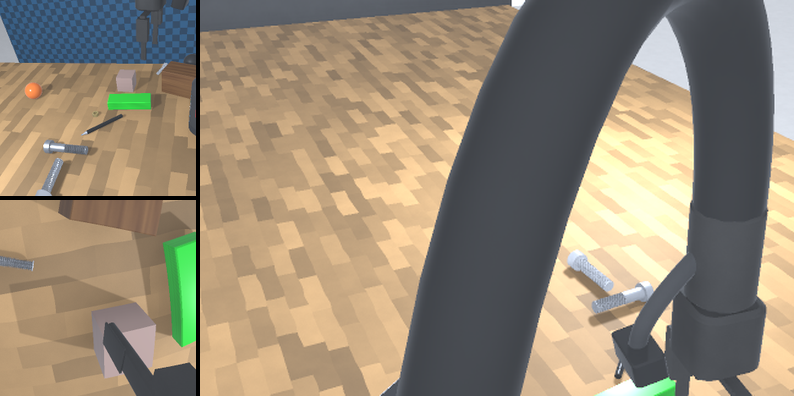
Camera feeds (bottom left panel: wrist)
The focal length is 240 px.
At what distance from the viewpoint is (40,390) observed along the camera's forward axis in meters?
0.22

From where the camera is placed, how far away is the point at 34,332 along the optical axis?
0.19 metres

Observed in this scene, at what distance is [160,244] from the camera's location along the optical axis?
0.19 m

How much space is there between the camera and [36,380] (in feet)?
0.71

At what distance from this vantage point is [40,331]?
0.639ft

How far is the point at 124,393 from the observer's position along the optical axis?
0.25 m
